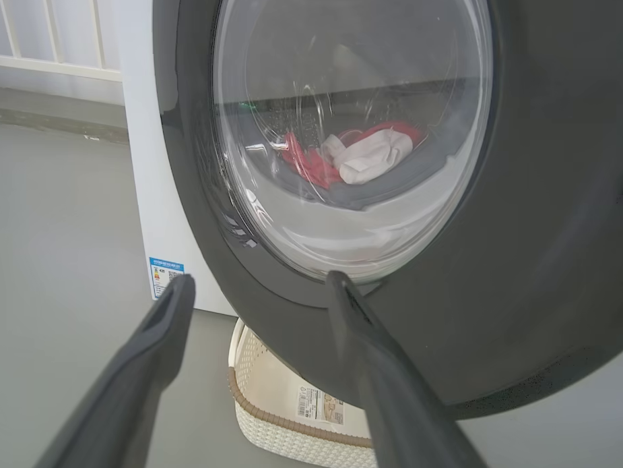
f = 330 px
Identify the one closer to the camera: the point at (549,448) or the point at (25,55). Return JSON. -> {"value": "point at (549,448)"}
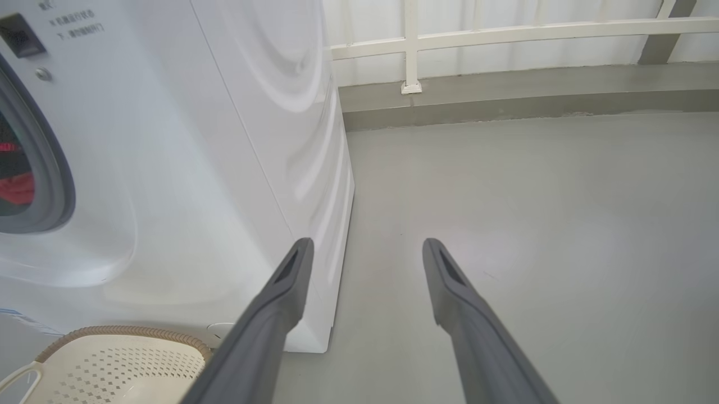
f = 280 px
Identify the one closer to the camera: the point at (590,74) or the point at (215,61). Return JSON. -> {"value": "point at (215,61)"}
